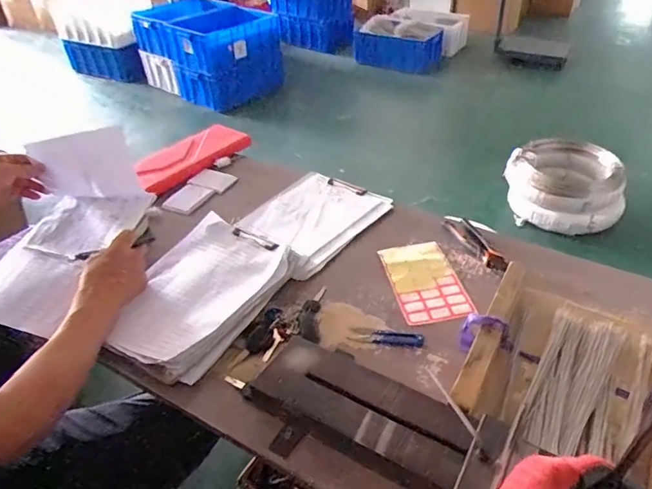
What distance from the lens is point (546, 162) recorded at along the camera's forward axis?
6.294 ft

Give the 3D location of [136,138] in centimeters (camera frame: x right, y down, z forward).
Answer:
(-91.0, -51.5, 246.6)

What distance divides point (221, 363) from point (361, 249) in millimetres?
328

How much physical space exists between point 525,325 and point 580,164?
140.7 cm

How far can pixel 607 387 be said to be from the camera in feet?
2.045

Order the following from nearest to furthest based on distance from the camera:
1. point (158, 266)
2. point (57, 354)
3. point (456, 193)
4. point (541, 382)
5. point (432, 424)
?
point (432, 424) → point (541, 382) → point (57, 354) → point (158, 266) → point (456, 193)

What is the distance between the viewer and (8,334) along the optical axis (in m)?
0.793

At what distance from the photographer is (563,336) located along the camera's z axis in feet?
2.249

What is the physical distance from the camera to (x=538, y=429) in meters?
0.594

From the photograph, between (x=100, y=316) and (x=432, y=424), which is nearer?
(x=432, y=424)

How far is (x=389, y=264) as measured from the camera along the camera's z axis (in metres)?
0.859

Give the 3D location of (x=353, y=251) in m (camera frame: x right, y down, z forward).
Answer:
(0.052, 0.013, 0.908)

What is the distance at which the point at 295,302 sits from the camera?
0.786 m

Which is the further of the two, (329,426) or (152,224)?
(152,224)

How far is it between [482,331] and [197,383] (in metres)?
0.402

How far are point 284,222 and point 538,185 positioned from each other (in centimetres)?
122.0

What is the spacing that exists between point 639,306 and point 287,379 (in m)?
0.565

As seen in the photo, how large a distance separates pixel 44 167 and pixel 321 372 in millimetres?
673

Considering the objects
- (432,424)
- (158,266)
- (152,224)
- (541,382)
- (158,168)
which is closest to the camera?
(432,424)

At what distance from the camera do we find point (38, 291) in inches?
33.30

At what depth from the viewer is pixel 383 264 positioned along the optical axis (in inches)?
33.82

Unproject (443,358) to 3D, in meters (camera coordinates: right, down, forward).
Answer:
(0.170, 0.164, 0.702)

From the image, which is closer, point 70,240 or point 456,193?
point 70,240
